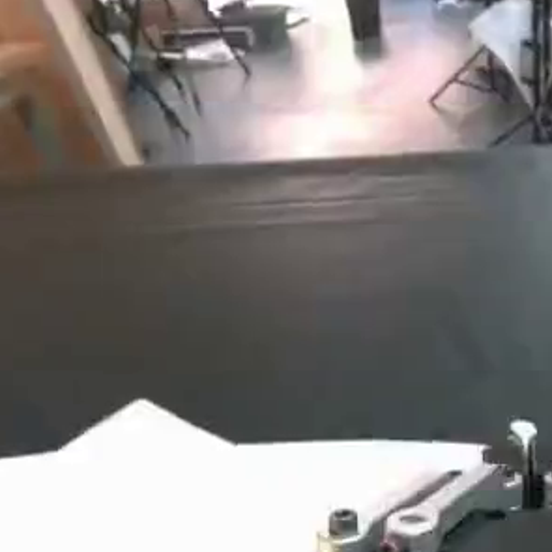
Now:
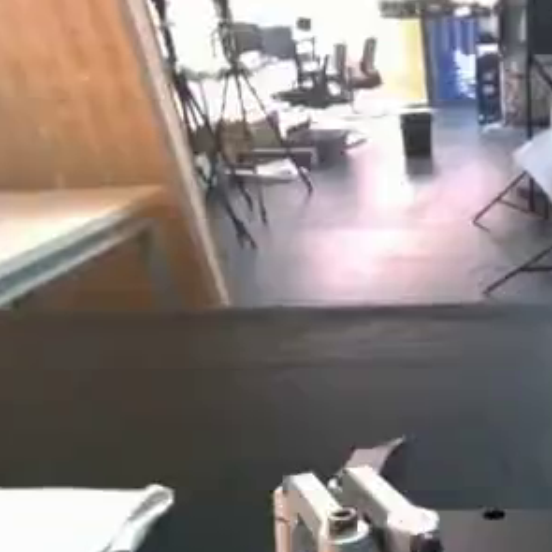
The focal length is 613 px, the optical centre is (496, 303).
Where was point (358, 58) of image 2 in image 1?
out of view
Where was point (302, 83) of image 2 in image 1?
out of view
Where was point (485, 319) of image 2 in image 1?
[448, 168]
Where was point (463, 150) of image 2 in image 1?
[415, 28]
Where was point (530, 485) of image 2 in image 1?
[512, 387]
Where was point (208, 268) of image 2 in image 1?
[108, 144]
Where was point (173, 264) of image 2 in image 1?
[68, 143]
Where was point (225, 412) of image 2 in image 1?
[66, 302]
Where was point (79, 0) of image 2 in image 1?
out of view
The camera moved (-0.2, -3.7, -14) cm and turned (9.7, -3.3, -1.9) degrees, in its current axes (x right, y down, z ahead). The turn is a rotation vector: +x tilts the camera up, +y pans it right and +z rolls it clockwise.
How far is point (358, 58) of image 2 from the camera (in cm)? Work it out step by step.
In image 1: out of view, so can't triangulate
Depth ≈ 670.8 cm
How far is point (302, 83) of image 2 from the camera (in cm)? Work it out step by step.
In image 1: out of view, so can't triangulate
Depth ≈ 639.7 cm
